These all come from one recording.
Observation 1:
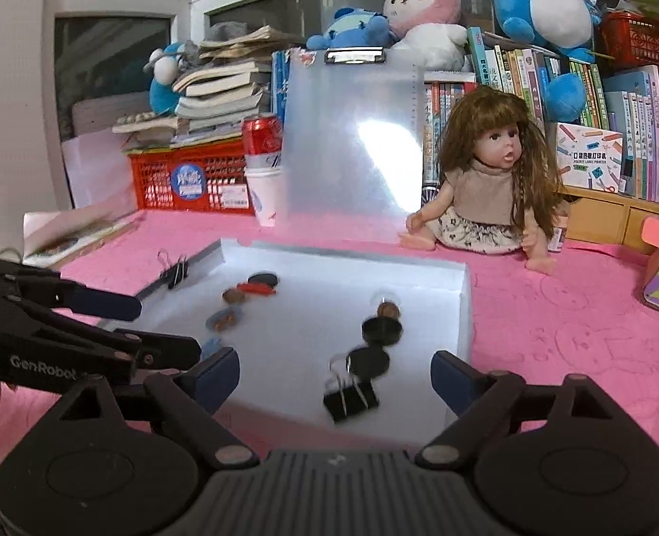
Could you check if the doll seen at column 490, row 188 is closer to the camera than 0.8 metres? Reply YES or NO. YES
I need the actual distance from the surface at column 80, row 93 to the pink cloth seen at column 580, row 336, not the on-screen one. 0.988 metres
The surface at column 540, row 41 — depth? 0.427 metres
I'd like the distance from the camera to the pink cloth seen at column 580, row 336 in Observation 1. 0.276 metres
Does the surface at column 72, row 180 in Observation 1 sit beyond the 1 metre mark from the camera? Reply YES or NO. NO
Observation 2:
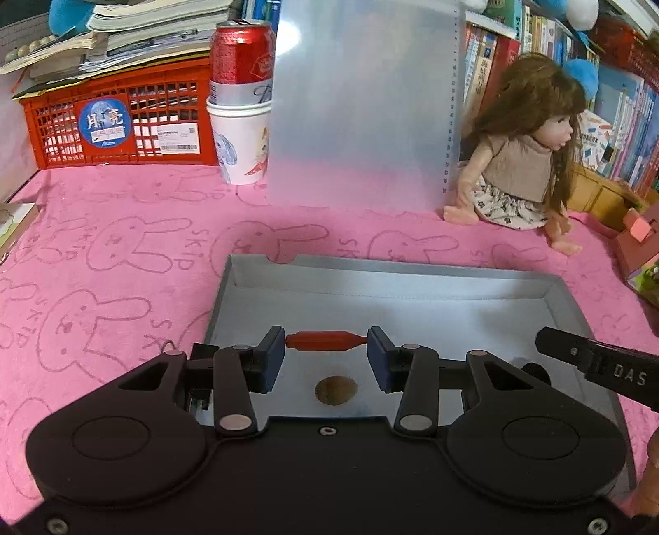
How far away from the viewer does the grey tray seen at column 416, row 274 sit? 0.229 metres
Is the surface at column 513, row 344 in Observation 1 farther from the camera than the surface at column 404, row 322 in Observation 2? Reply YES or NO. YES
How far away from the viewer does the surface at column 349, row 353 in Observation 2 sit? 0.200 metres
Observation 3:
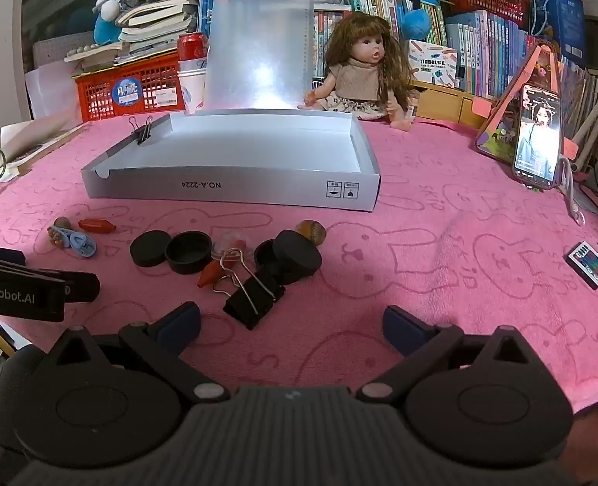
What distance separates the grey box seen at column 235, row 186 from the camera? 0.240 metres
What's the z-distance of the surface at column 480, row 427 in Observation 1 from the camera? 0.063 metres
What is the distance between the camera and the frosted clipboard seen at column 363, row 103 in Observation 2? 0.306 metres
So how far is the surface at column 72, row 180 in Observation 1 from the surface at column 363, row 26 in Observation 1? 0.674 metres
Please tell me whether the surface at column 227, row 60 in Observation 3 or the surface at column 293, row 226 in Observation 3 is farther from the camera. the surface at column 227, row 60 in Observation 3
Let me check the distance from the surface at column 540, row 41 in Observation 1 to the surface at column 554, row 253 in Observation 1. 0.361 metres
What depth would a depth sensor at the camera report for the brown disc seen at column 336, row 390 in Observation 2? 0.169 metres
